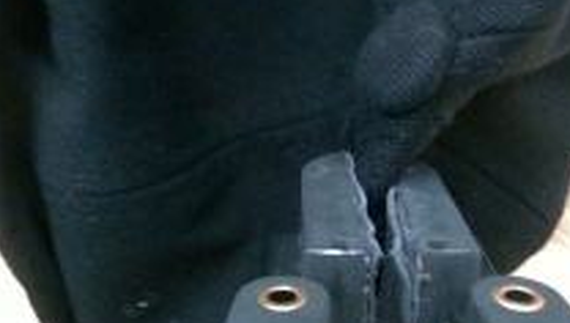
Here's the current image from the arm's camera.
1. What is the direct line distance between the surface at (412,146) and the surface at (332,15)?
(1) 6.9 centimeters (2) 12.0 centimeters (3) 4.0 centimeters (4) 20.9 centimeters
3
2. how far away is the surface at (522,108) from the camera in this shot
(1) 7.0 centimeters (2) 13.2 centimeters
2
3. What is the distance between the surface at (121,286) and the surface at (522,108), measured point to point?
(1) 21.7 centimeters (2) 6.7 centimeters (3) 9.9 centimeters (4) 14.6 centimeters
3
